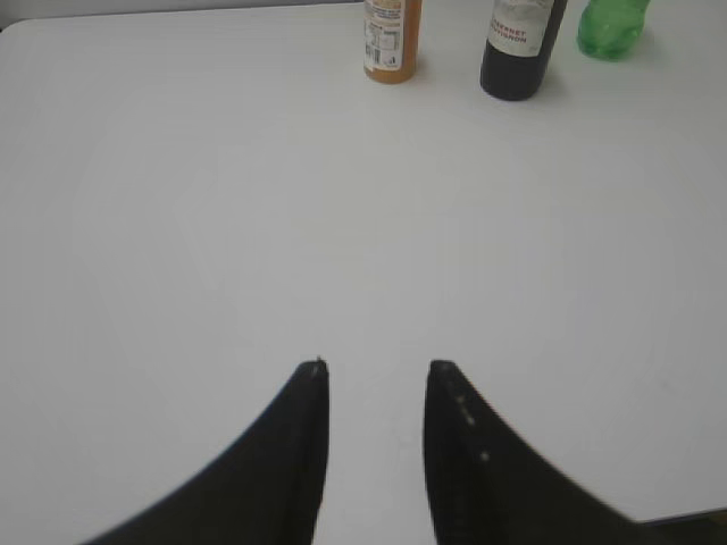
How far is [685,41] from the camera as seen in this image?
573mm

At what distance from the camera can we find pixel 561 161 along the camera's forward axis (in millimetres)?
441

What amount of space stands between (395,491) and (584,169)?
0.287m

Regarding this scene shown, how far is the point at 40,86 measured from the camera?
1.494 feet

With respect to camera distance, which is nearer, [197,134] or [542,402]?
[542,402]

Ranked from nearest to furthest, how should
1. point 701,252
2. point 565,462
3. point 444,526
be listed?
point 444,526, point 565,462, point 701,252

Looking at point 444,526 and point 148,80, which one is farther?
point 148,80

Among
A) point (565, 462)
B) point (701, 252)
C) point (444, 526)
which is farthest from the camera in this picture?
point (701, 252)

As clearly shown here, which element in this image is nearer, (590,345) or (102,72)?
(590,345)

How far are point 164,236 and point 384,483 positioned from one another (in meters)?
0.208

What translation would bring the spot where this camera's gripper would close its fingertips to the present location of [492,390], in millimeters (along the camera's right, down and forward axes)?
(68, 42, 192)

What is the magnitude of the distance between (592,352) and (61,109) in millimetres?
423

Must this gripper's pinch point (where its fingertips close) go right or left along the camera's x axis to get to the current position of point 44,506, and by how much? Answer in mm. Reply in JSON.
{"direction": "left", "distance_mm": 152}

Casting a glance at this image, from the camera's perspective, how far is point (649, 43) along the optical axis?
56.5cm

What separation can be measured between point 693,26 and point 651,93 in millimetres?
159

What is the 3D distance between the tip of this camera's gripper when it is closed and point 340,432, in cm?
18.4

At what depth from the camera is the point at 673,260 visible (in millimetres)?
380

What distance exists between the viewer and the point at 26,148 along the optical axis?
0.410m

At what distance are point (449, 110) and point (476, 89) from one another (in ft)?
0.139

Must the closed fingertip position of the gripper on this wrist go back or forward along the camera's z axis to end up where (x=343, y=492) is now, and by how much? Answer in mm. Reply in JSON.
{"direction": "forward", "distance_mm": 155}

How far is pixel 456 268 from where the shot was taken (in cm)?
36.5

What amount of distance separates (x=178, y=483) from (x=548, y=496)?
24.5cm

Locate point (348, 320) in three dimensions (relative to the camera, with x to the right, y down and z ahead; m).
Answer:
(-0.011, 0.039, 0.335)

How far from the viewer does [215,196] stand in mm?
392

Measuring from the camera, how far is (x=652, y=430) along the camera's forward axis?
301mm

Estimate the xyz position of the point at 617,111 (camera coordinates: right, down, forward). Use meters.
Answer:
(0.217, -0.126, 0.487)

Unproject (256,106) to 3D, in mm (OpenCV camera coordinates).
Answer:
(-91, -124, 458)
